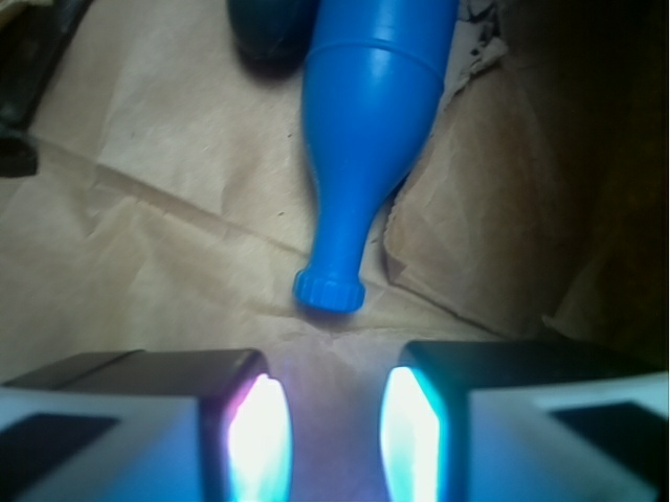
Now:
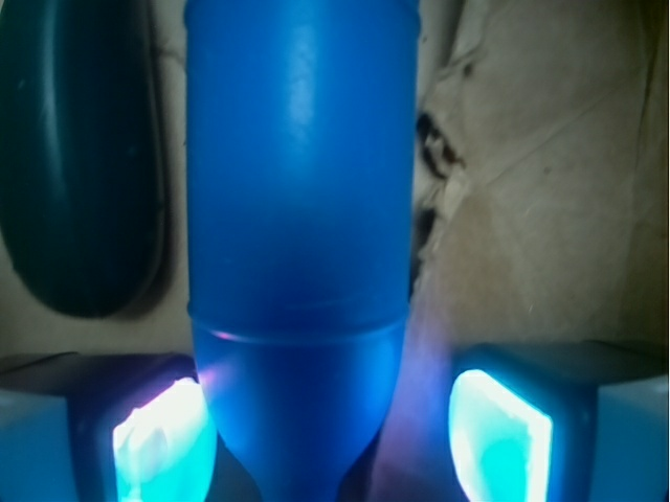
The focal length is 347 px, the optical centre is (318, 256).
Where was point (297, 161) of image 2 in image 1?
out of view
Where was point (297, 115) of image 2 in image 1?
out of view
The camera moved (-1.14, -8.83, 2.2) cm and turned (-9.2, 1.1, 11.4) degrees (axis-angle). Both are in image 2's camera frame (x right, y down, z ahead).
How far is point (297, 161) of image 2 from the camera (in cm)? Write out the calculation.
Same point in image 1: out of view, so can't triangulate
Depth ≈ 5.0 cm
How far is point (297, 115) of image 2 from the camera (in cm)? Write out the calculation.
Same point in image 1: out of view, so can't triangulate
Depth ≈ 4.9 cm
